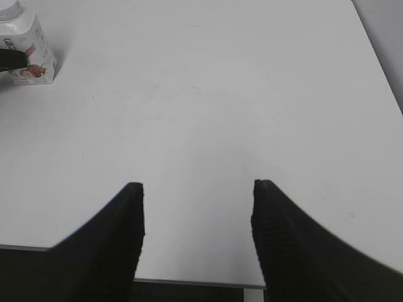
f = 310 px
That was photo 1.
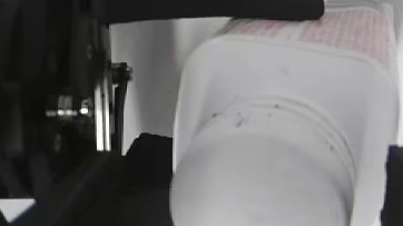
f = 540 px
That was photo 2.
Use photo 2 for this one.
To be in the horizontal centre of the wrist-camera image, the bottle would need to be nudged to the left.
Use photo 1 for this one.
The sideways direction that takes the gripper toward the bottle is left.
